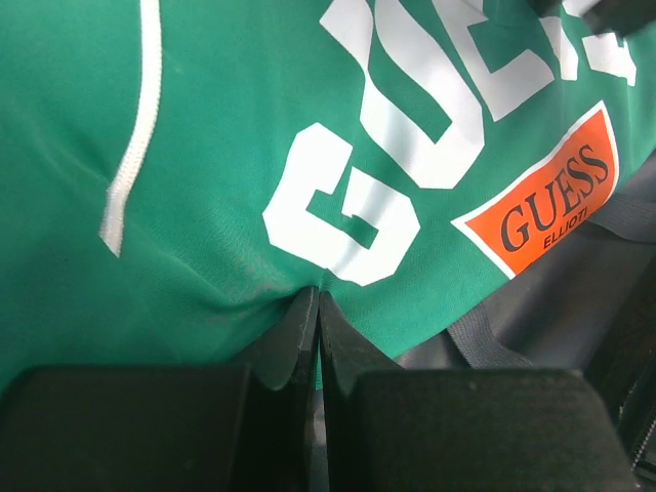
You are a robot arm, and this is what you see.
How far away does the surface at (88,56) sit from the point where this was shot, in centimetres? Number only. 7.4
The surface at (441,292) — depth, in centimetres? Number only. 14.7
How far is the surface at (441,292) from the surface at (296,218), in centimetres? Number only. 6.5
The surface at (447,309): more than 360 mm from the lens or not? No
